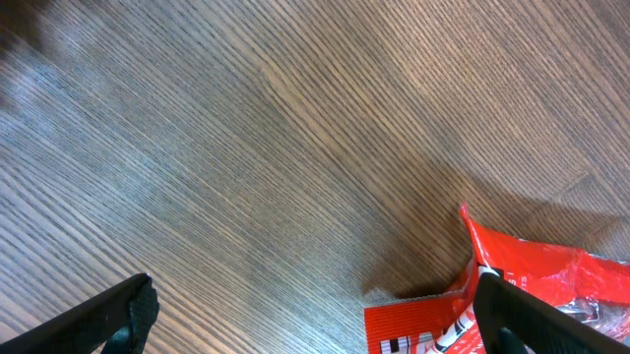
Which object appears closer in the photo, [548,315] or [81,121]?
[548,315]

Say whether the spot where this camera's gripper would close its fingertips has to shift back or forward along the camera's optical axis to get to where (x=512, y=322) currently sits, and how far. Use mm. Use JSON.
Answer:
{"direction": "back", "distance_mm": 18}

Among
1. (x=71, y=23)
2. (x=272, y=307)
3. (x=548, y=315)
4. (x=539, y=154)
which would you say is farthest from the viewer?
(x=272, y=307)

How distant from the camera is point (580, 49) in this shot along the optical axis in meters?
0.160

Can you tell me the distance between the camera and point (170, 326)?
0.667ft

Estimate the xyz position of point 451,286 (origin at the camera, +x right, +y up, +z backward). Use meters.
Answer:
(0.085, -0.068, -0.200)

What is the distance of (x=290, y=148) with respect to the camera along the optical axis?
0.171 meters

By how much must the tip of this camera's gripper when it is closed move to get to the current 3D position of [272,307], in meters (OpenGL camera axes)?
(-0.027, -0.048, -0.105)

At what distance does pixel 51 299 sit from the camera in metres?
0.195

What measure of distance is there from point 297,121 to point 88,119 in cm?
10.8

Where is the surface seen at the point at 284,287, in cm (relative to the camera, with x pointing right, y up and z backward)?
(-1.9, -6.8, -19.7)

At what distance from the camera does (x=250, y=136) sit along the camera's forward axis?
169mm

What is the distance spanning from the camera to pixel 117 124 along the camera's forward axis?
0.541 feet

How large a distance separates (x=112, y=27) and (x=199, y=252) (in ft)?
0.411

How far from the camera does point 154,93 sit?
161 millimetres

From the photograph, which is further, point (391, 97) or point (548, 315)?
point (391, 97)

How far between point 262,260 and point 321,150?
7.5 cm

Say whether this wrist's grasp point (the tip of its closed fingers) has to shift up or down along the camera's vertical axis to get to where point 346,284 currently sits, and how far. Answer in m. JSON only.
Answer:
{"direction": "down", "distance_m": 0.032}

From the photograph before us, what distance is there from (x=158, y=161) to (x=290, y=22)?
10.0 cm

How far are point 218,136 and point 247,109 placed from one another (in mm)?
21

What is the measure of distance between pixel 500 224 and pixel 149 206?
20.4cm

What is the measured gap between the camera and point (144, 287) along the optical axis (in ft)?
0.297

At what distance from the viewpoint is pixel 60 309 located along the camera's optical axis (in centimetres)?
19.7

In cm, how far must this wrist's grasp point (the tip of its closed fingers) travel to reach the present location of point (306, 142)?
9.2

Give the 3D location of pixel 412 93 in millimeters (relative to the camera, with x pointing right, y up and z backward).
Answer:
(50, 43, -165)

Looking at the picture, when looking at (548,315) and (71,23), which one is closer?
(548,315)

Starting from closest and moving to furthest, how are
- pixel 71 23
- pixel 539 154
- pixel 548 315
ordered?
1. pixel 548 315
2. pixel 71 23
3. pixel 539 154
